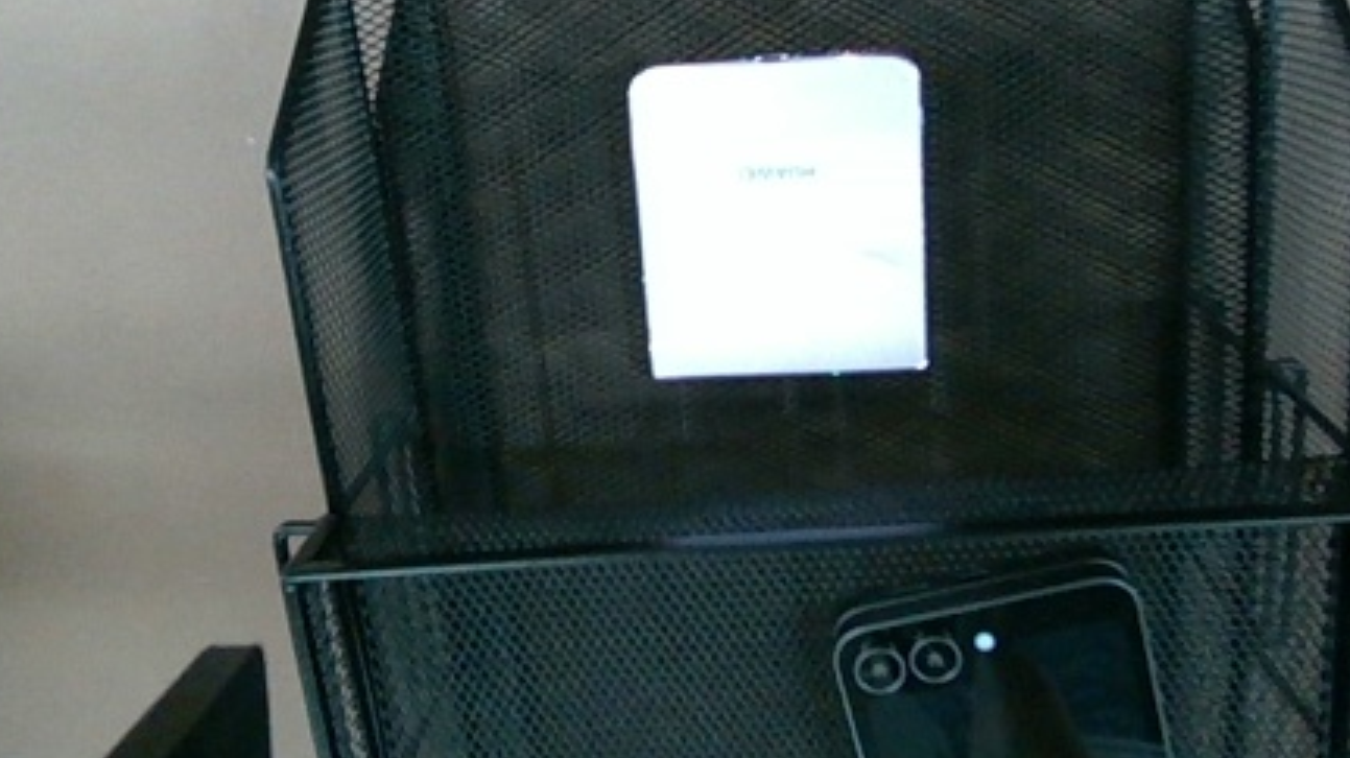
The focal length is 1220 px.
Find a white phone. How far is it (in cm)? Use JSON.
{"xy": [778, 217], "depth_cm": 31.2}
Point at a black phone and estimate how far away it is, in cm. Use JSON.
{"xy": [922, 740], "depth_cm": 28.6}
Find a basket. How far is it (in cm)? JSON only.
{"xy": [440, 427], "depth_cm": 37.1}
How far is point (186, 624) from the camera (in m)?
0.447
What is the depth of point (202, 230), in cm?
40.8
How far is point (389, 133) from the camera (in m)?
0.342
